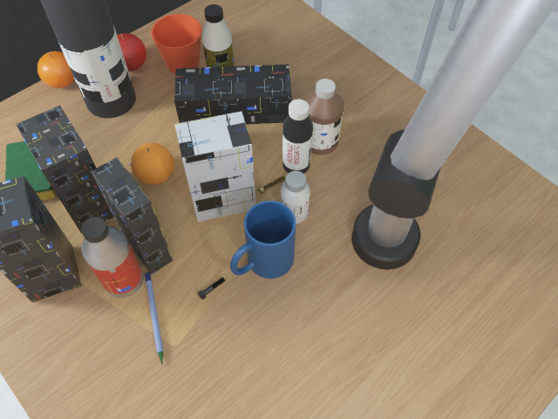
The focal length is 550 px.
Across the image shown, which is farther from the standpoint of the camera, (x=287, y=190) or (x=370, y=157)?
(x=370, y=157)

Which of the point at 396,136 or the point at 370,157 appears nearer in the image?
the point at 396,136

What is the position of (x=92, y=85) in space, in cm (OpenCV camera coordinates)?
(-30.5, -20.4, 91.5)

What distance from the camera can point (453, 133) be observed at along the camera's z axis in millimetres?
577

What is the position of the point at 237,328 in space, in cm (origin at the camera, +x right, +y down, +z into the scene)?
(-5.9, 16.9, 78.4)

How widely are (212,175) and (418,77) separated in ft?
3.94

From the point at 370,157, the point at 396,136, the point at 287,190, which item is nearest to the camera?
the point at 396,136

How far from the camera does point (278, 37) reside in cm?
109.6

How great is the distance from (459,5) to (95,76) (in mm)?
1485

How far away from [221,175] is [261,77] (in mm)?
244

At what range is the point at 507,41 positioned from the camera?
0.46 m

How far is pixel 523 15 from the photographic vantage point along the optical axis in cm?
43.6

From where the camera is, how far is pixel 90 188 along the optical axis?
79.7cm

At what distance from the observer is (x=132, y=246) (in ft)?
2.73

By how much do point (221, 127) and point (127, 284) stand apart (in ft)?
0.84

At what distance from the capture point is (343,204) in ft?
2.92

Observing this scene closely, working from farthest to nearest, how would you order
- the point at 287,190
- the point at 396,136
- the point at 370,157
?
the point at 370,157
the point at 287,190
the point at 396,136

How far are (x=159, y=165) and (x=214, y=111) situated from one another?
0.15 m

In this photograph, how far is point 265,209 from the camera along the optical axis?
2.564ft

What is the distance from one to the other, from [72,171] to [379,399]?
0.51 metres

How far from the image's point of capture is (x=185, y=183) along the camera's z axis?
91.2cm

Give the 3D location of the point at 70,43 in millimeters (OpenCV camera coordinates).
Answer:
(-314, -250, 842)

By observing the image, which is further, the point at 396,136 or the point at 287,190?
the point at 287,190
